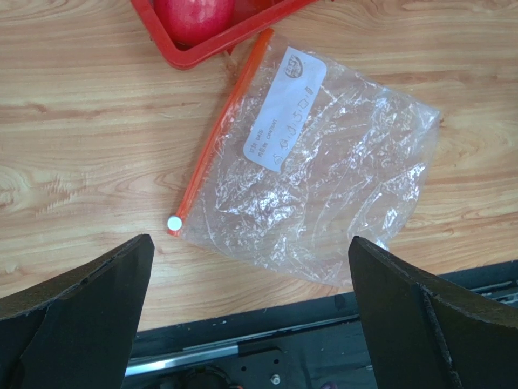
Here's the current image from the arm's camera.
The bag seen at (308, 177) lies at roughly 432mm from the camera.
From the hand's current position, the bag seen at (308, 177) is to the right.
